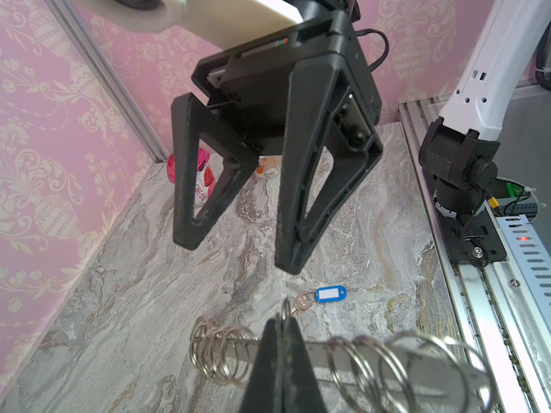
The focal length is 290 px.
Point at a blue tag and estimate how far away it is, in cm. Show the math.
Position in the image: (327, 294)
Edge pixels: (314, 296), (346, 292)
Size in the image = √((346 - 314)² + (296 - 292)²) = 32 px
True size ≈ 4.8 cm
Distance = focal length × true size / size in the image = 290 × 4.8 / 32 = 43.5 cm
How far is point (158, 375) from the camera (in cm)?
42.5
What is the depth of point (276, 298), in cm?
45.3
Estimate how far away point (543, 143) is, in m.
0.51
